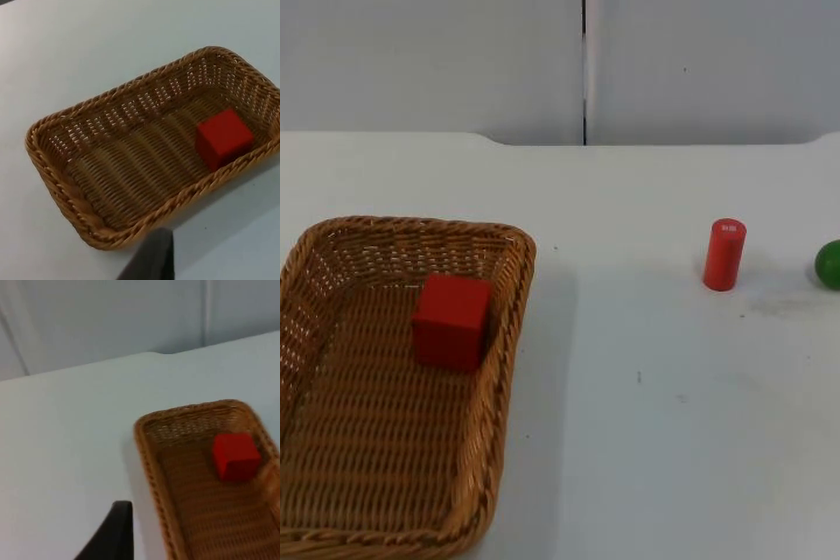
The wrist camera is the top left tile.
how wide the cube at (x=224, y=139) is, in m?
About 0.072 metres
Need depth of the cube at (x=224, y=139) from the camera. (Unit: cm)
About 49.9 centimetres
